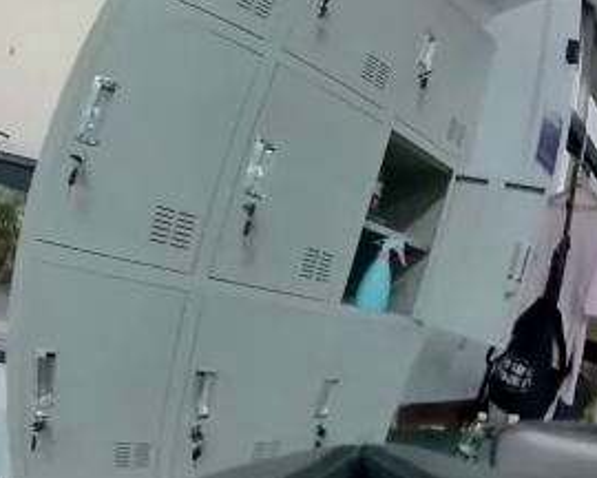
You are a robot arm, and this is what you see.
> What's the camera depth reading for the spot at (323,65)? Measure in m.
0.644 metres
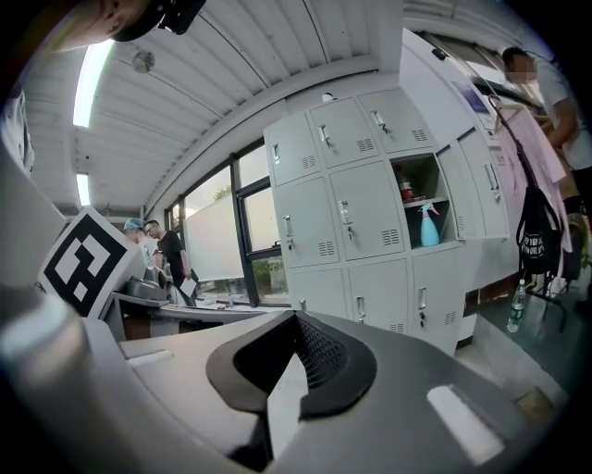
> What's the camera depth reading for the spot at (270,135)? Measure in m.
0.746 metres
